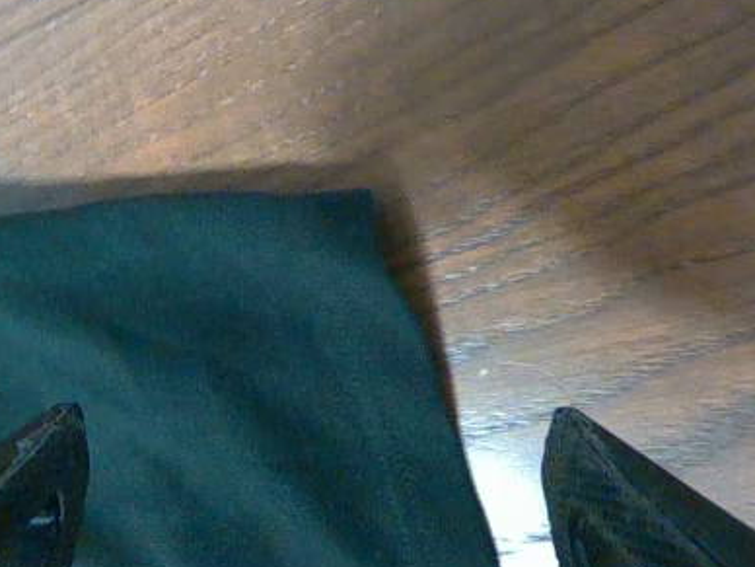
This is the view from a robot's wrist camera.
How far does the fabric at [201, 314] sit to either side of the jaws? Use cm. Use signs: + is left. 3.1
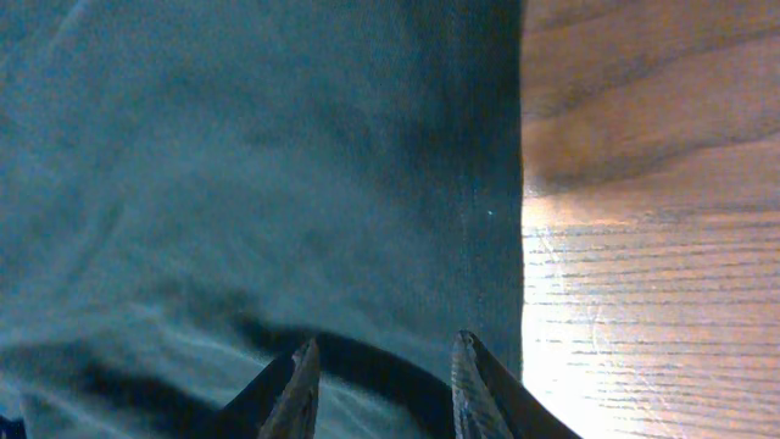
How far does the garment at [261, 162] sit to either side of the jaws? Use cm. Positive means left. 5.2
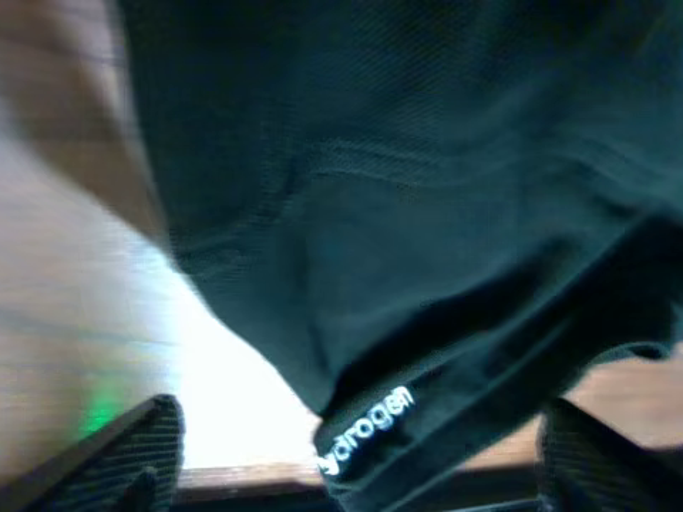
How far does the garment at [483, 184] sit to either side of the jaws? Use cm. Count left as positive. -2.9
